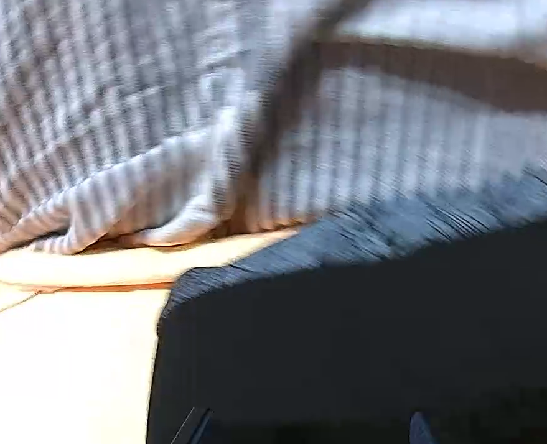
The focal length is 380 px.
Estimate depth: the surface at 142,232. -> Around 11.8 inches
Estimate depth: the surface at 215,233. -> Around 11.9 inches
Can you tell if the surface at 434,115 is more than 6.7 inches away from the camera? -> Yes
